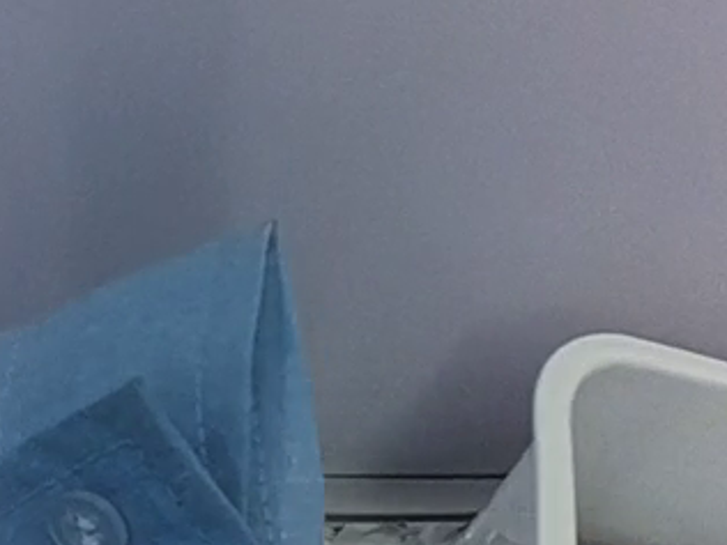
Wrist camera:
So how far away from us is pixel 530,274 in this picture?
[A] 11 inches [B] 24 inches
A
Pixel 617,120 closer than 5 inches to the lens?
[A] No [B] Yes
A
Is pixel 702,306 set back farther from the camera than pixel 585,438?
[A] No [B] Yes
B
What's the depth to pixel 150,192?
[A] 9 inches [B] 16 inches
A
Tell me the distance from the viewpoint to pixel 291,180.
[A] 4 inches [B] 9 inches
B
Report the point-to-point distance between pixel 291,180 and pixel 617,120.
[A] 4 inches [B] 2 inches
A
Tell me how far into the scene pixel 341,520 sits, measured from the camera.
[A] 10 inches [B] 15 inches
B
